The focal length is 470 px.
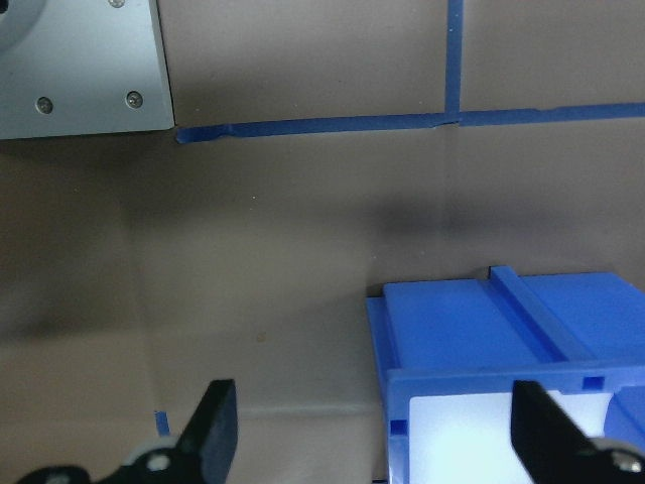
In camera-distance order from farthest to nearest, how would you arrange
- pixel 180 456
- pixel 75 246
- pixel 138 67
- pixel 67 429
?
pixel 67 429, pixel 75 246, pixel 138 67, pixel 180 456

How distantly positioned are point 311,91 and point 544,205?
186mm

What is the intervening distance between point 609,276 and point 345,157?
21.7 centimetres

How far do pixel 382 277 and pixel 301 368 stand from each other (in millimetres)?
103

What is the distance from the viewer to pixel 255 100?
1.033 feet

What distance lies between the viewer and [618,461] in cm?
10.0

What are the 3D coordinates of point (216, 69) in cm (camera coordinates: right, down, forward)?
(-7.3, -11.5, 30.9)

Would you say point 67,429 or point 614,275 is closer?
point 614,275

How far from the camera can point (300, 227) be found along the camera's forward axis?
34.4 centimetres

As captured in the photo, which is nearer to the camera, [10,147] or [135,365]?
[10,147]

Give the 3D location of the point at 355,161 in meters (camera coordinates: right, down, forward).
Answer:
(0.020, -0.057, 0.328)

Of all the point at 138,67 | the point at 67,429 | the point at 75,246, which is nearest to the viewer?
the point at 138,67

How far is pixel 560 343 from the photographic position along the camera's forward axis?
253 millimetres

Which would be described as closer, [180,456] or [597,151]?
[180,456]

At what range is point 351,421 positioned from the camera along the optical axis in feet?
1.315

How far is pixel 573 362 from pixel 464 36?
0.683 ft

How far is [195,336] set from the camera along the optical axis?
374 mm

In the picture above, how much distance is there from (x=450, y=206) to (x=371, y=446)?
22.3cm

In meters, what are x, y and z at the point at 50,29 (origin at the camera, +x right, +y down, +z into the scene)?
(-0.171, -0.132, 0.288)

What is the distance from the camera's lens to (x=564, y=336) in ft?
0.854

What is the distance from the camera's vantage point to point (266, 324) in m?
0.370

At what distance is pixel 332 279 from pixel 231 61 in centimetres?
17.0

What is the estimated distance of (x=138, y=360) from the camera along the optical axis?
0.381m
